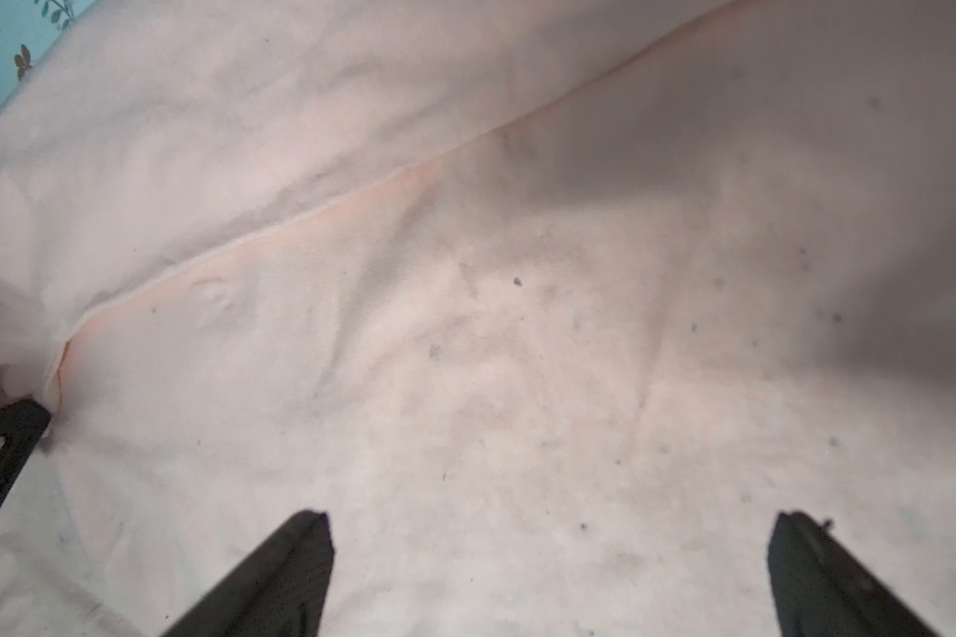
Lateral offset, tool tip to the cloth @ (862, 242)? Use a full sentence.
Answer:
The off-center distance of the cloth @ (862, 242) from the gripper centerline is 7 centimetres to the right.
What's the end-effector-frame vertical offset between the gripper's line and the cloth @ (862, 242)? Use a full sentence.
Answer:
Relative to where the jaws point in the wrist view, the cloth @ (862, 242) is 4 centimetres up.
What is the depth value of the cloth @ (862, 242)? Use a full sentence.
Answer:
Measured from the camera, the cloth @ (862, 242) is 11 centimetres away.
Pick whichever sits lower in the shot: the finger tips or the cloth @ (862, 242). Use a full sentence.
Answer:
In the shot, the finger tips appear lower than the cloth @ (862, 242).
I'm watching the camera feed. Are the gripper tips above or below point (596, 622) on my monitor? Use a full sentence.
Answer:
The gripper tips appear above point (596, 622) in the picture.
